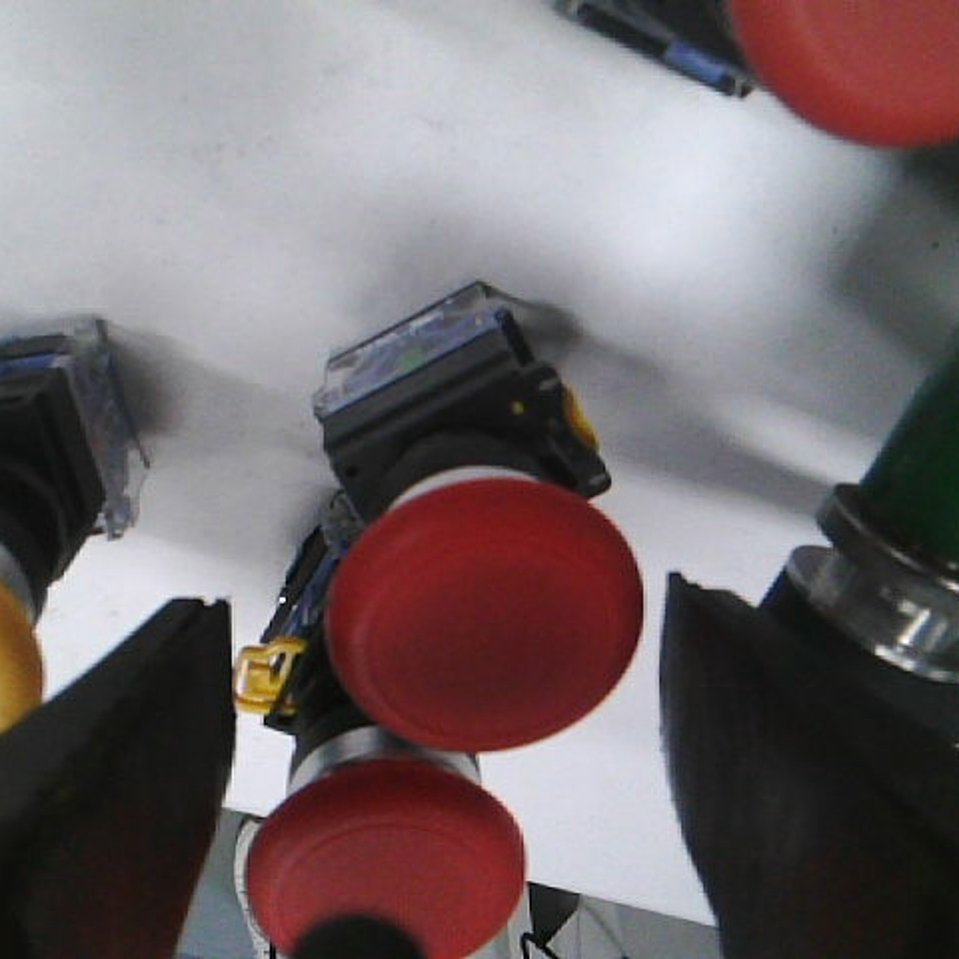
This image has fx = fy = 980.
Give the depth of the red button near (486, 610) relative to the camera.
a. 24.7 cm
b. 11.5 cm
b
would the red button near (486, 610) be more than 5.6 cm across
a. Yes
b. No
b
